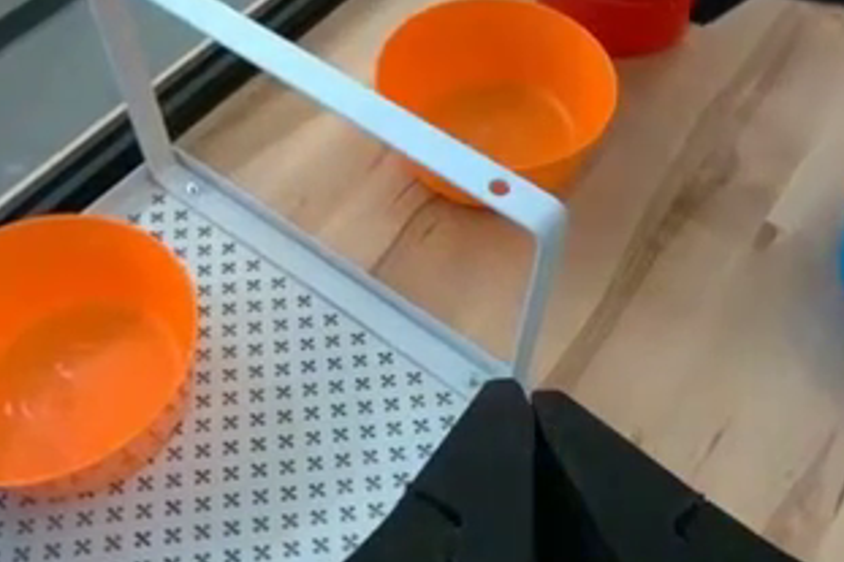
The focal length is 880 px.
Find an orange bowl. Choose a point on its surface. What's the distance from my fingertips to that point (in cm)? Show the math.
Where the fingertips would meet: pixel (539, 424), depth ≈ 11.0 cm
Orange bowl: pixel (36, 346), depth ≈ 37.8 cm
Forward = object depth - fingertip depth = 37.8 - 11.0 = 26.8 cm
Right of the fingertips ≈ -19.2 cm
Down from the fingertips ≈ 1.3 cm
Distance = √(forward² + right² + down²) = √(26.8² + (-19.2)² + 1.3²) = 33.0 cm
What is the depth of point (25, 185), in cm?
41.6
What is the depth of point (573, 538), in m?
0.08
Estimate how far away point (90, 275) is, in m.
0.38
